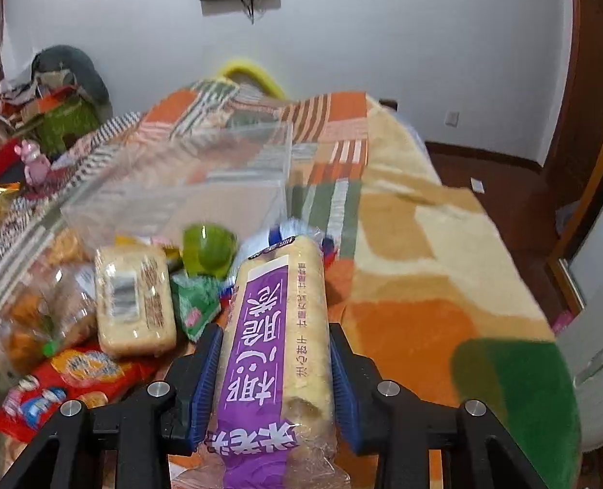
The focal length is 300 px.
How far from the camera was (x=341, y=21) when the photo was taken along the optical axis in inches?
49.09

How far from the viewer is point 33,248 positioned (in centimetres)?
32.9

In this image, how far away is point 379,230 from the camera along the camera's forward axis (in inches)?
11.59

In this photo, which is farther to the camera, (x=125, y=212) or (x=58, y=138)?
(x=58, y=138)

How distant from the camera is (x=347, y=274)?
0.25m

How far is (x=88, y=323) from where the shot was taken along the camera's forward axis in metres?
0.18

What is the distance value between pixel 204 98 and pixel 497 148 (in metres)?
1.91

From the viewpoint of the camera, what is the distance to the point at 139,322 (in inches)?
6.81

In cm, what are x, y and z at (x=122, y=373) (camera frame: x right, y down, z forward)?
(-11.3, 8.3, 15.4)

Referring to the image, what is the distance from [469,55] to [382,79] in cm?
59.5

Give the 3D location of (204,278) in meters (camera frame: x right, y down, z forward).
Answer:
(-0.081, 0.028, 0.239)

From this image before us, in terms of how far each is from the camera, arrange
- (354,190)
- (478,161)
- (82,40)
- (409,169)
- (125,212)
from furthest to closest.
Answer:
1. (478,161)
2. (82,40)
3. (409,169)
4. (354,190)
5. (125,212)

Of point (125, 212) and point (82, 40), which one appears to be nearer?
point (125, 212)

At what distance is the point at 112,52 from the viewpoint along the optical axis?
1.25 m

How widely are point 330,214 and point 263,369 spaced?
24.5cm

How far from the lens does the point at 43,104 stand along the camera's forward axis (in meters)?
1.02

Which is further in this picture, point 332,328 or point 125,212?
point 125,212

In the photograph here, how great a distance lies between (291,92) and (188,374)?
1725 mm

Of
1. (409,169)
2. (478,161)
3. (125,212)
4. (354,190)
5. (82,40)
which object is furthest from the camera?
(478,161)

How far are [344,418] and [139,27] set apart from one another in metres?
1.93

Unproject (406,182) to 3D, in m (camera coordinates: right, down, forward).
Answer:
(0.135, -0.079, 0.360)

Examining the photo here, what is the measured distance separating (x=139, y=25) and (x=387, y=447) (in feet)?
6.38

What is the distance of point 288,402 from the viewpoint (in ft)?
0.25
